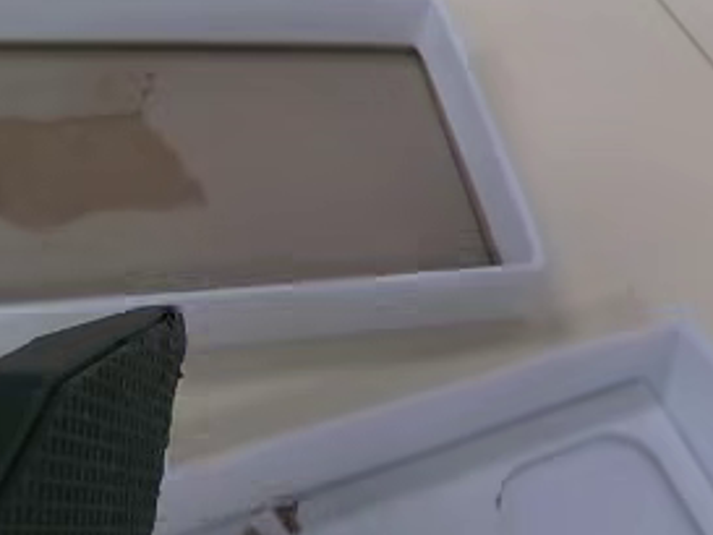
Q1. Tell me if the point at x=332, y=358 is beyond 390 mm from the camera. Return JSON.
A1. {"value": false}

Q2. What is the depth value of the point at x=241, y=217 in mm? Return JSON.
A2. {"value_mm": 247}

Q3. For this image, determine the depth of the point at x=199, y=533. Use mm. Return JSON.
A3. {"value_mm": 197}

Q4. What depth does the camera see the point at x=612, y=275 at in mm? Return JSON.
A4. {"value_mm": 257}

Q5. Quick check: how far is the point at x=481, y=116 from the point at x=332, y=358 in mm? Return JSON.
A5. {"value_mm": 84}

